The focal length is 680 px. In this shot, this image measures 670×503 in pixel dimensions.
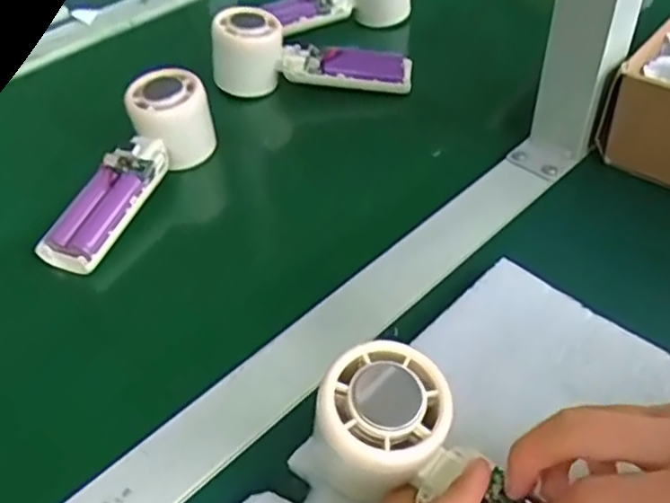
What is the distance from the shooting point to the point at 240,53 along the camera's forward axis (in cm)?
54.4

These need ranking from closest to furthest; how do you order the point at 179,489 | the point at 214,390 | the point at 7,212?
the point at 179,489 < the point at 214,390 < the point at 7,212

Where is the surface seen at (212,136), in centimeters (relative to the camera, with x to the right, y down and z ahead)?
(-9.3, -8.7, 51.7)

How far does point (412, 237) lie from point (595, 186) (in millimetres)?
140

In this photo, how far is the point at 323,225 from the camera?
0.665 m

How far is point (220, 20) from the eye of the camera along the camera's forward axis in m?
0.549

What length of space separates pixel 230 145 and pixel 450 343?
0.312m

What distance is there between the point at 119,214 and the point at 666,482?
35.0cm

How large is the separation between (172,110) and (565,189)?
0.914ft

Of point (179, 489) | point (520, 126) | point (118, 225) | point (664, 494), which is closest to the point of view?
point (664, 494)

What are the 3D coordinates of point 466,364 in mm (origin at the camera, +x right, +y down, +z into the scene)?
(70, 60, 359)

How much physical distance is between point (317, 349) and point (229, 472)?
0.277 ft

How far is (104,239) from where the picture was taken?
437 mm

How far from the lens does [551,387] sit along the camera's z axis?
0.342 m

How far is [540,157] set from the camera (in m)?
0.482

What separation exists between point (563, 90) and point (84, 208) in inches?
14.94

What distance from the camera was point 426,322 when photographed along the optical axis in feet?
1.260

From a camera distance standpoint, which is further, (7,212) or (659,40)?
(7,212)

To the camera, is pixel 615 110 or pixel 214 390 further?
pixel 615 110

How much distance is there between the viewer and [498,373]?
35.1 cm

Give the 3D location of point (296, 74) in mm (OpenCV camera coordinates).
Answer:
(-31, -145, 555)

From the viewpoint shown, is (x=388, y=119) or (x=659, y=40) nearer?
(x=659, y=40)

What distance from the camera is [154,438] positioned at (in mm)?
347
